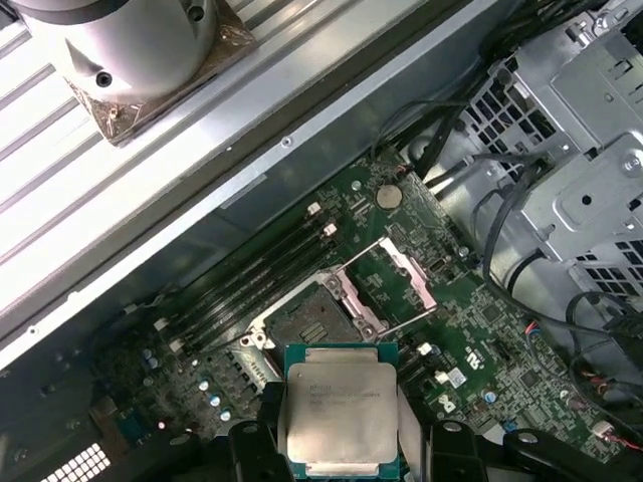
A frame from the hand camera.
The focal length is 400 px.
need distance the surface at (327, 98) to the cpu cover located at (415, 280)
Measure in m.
0.176 metres
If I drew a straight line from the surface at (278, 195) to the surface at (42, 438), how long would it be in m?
0.200 metres
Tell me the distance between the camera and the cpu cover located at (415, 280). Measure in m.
0.309 metres
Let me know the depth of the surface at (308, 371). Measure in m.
0.157 metres
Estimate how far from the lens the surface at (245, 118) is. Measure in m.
0.351 metres
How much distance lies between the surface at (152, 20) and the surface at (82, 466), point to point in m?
0.309 metres
